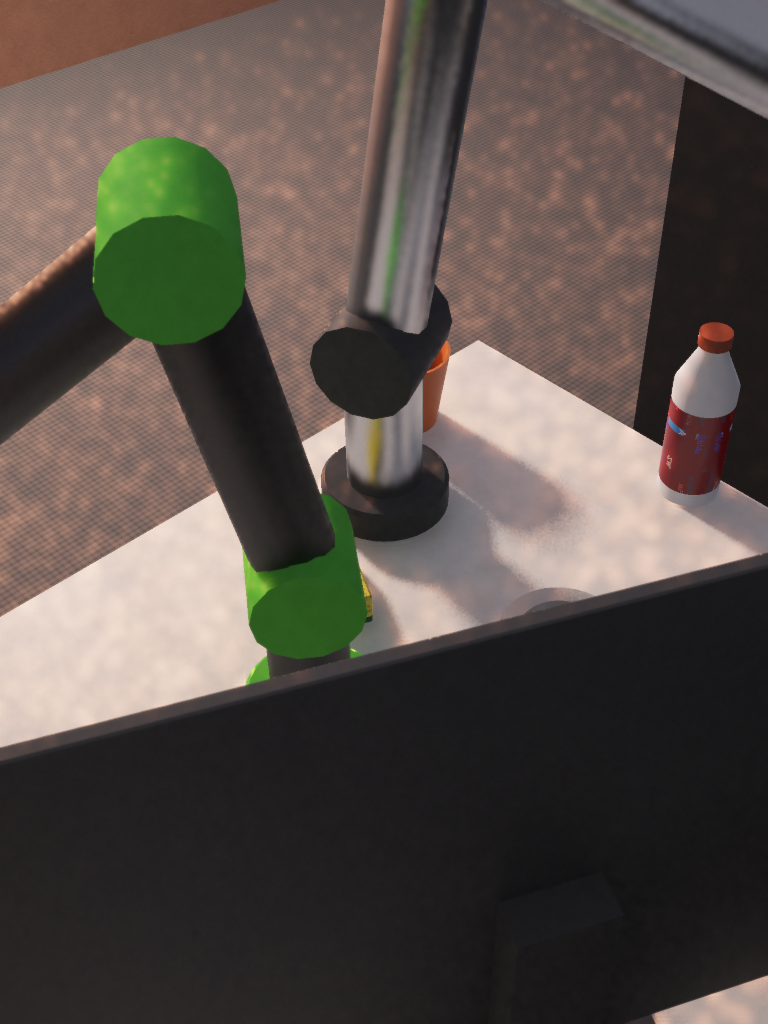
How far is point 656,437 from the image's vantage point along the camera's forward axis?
1826 millimetres

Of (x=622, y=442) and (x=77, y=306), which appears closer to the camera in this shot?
(x=77, y=306)

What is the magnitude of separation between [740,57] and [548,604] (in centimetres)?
48.1

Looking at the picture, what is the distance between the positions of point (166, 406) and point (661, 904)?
182.0 cm

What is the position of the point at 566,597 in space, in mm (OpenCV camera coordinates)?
(159, 74, 1126)

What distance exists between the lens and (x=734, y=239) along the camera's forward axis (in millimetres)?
1558

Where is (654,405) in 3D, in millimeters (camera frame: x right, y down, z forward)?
(376, -148, 1798)

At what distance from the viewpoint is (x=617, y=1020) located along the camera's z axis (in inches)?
30.16

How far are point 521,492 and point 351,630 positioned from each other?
0.381m

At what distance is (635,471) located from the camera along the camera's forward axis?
128.4cm

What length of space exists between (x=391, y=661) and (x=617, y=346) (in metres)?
2.090

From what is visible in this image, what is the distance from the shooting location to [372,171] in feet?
3.239

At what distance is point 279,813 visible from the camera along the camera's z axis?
524mm

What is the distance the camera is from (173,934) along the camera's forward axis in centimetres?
55.7

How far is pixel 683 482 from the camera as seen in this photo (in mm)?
1227

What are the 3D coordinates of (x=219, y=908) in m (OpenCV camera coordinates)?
(-0.071, 0.170, 0.555)

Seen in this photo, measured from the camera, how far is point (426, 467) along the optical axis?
1240mm

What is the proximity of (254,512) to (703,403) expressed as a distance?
487 millimetres

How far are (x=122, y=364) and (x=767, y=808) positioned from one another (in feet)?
6.543

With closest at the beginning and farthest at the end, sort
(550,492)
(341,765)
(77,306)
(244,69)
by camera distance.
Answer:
1. (341,765)
2. (77,306)
3. (550,492)
4. (244,69)

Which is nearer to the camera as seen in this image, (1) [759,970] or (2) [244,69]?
(1) [759,970]

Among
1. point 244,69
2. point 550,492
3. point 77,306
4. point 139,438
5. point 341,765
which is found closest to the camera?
point 341,765
